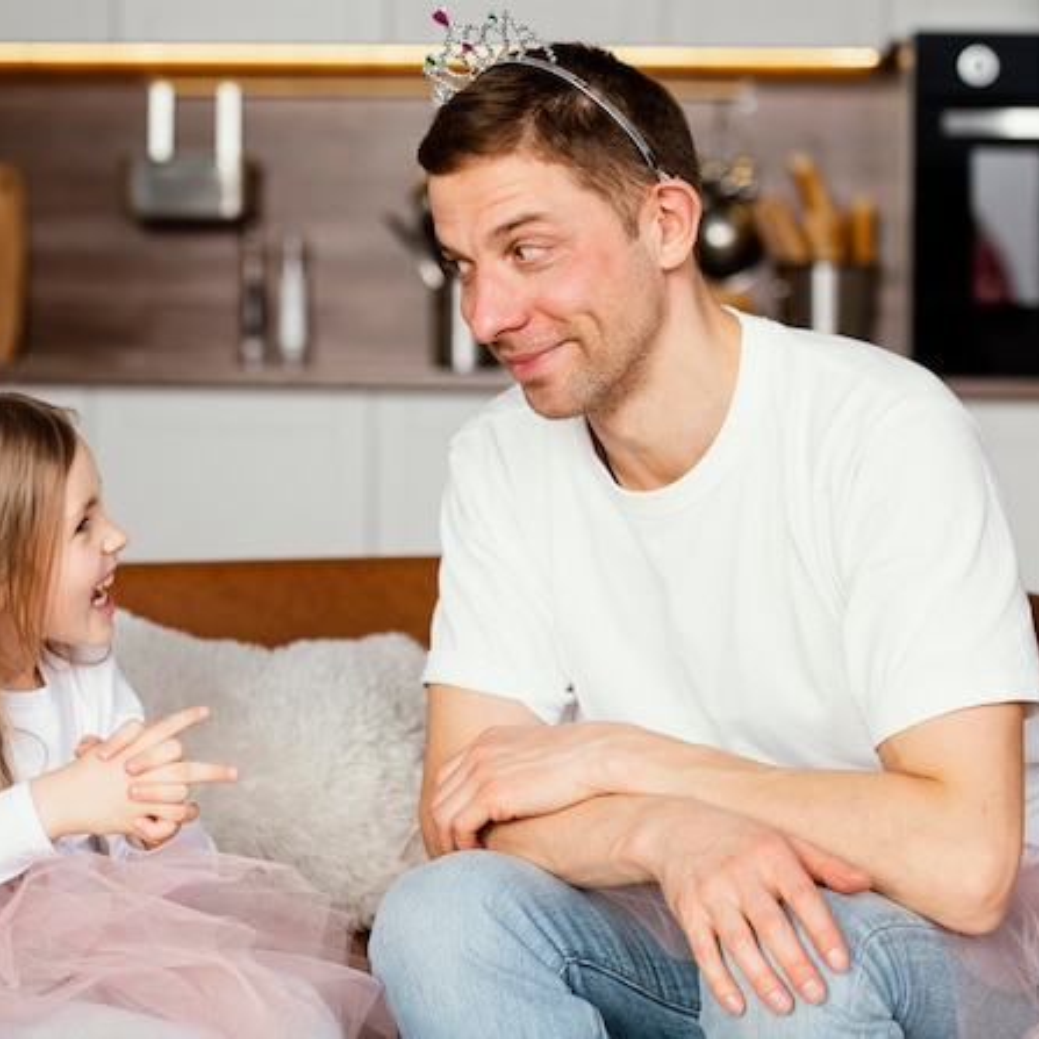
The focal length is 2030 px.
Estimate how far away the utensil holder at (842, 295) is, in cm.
399.6
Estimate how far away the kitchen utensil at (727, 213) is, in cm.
399.4
